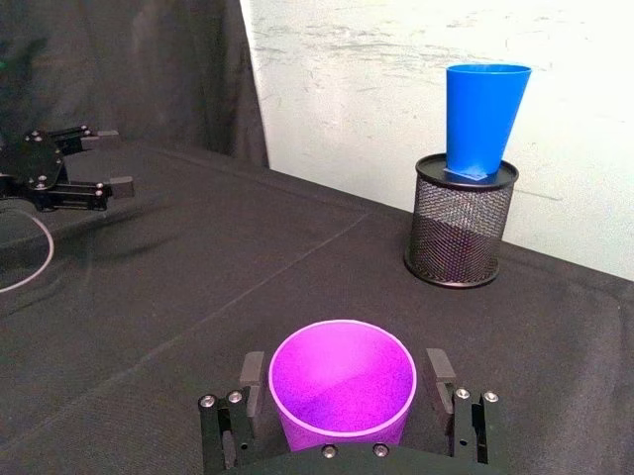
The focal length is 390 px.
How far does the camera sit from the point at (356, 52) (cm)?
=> 75.8 centimeters
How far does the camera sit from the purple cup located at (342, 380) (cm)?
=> 20.8 centimeters
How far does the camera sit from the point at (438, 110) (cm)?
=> 68.6 centimeters
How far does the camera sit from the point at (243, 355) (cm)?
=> 28.7 centimeters
